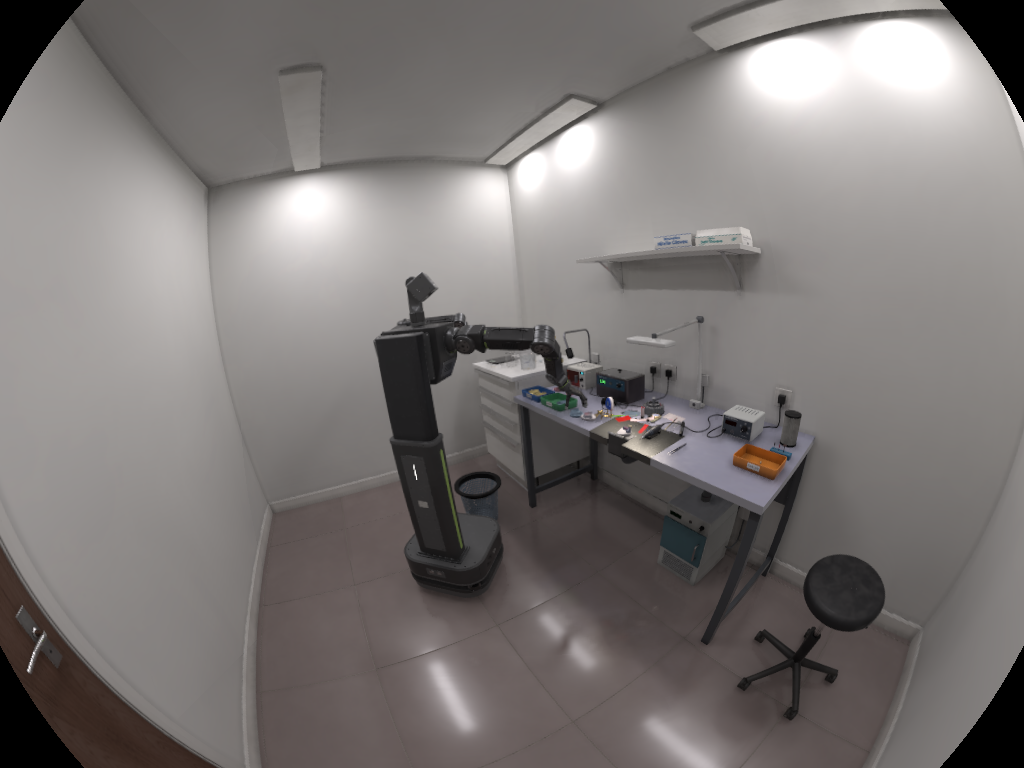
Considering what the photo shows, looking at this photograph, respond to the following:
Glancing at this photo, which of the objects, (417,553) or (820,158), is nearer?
(820,158)

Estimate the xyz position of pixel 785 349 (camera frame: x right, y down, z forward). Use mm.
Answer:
(1158, -146, 1144)

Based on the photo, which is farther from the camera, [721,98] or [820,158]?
[721,98]

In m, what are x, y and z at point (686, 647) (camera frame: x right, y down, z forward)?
(0.741, 1.119, 1.039)

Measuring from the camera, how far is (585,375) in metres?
2.004

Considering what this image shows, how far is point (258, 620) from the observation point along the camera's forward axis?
3.968 feet

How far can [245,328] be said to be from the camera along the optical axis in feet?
6.401

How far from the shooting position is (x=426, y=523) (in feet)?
4.741

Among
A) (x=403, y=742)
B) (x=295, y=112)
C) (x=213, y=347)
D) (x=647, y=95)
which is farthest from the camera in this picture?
(x=213, y=347)

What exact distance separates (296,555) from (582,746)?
198.6 cm

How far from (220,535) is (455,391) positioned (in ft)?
6.804

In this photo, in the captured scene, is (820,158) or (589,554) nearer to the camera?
(820,158)

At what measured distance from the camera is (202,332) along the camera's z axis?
1.572 m

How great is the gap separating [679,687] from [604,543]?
99.2 cm

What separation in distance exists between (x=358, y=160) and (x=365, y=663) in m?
3.121

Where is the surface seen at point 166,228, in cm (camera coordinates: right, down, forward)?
(-181.9, -81.9, 103.2)

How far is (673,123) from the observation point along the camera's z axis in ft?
4.152

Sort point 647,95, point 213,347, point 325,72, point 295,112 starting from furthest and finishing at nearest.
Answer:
point 213,347 → point 647,95 → point 295,112 → point 325,72

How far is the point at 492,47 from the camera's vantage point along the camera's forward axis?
102.7cm

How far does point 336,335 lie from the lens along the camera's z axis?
2.310 m

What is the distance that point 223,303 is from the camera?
1827 millimetres

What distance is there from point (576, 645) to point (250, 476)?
7.932 ft

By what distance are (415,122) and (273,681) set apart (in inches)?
122.95
